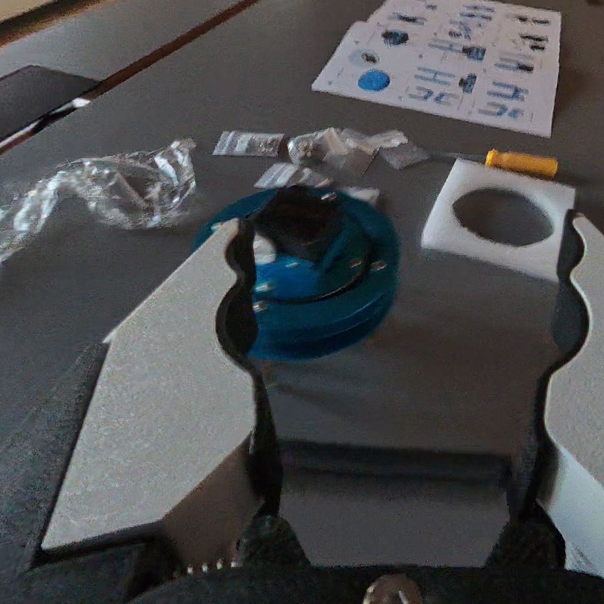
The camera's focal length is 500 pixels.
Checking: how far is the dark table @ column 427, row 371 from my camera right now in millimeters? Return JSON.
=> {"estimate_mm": 325}
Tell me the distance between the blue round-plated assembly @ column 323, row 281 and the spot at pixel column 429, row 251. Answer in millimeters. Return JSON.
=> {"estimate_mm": 150}
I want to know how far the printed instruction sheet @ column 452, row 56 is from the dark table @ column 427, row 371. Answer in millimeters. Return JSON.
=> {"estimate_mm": 485}
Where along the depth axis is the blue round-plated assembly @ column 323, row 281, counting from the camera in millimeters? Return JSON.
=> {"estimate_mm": 284}
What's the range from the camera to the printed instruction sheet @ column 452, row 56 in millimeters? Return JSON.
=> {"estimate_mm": 611}
